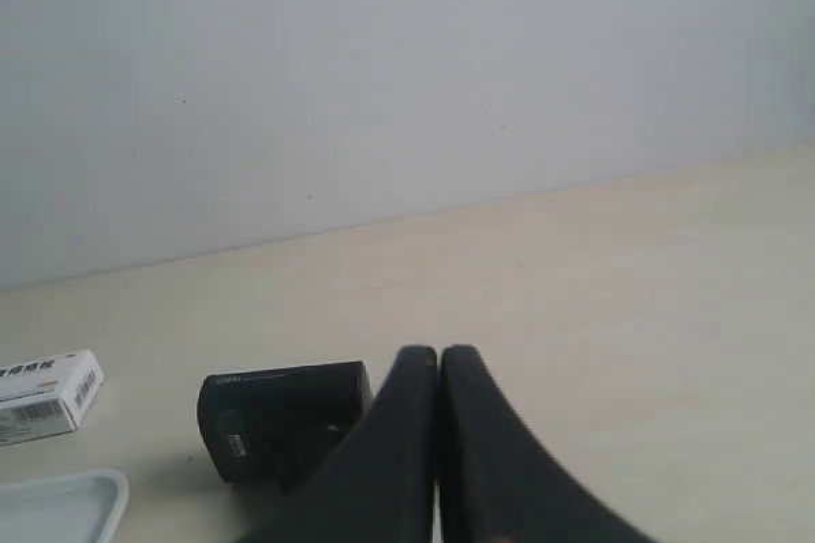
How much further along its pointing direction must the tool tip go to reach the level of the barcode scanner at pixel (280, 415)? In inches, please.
8.3
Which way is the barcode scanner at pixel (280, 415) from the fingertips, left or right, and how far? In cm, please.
left: 8.5
